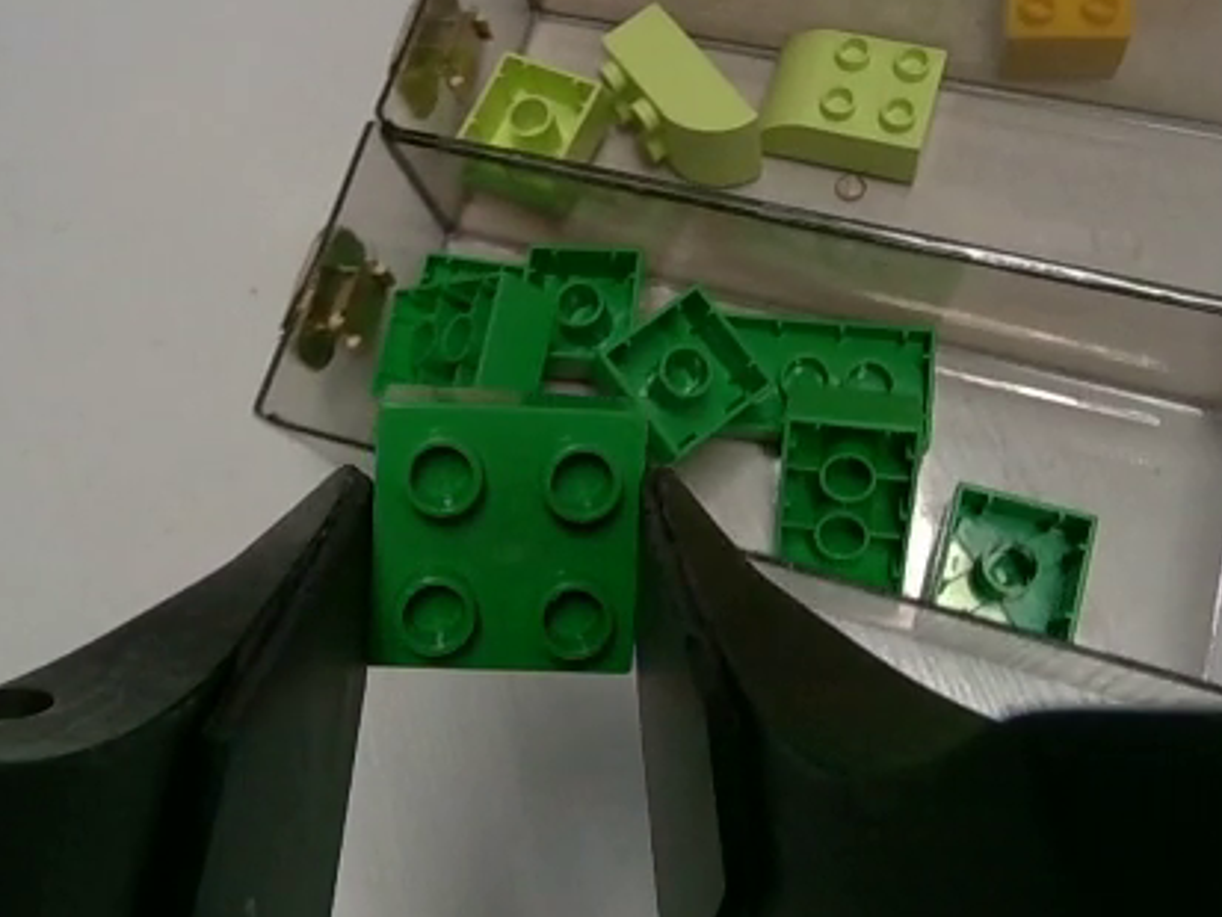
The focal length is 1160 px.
- With a depth crop keeping only points closer than some threshold, which of the dark green lego at pixel column 507, row 498 or the green brick at pixel column 847, row 105 could be kept while the other is removed?
(1) the green brick
(2) the dark green lego
- (2)
- Which side, right or left, should the arm veer to avoid clipping the green brick at pixel column 847, row 105?
(1) left
(2) right
- (1)
- To keep a tool well away from the green brick at pixel column 847, row 105, on which side of the dark green lego at pixel column 507, row 498 should it wait, right or left in the image?
(1) right
(2) left
- (2)
- With image rows numbered from the top starting at zero, is the row number of the dark green lego at pixel column 507, row 498 larger than that of the green brick at pixel column 847, row 105?
(1) yes
(2) no
- (1)
